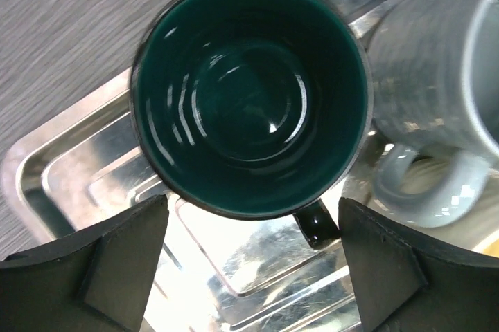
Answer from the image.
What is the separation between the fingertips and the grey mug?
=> 4.2 in
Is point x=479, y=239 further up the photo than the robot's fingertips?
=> no
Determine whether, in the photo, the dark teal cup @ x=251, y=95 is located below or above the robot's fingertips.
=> above
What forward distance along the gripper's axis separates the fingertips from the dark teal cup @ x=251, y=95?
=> 1.8 in
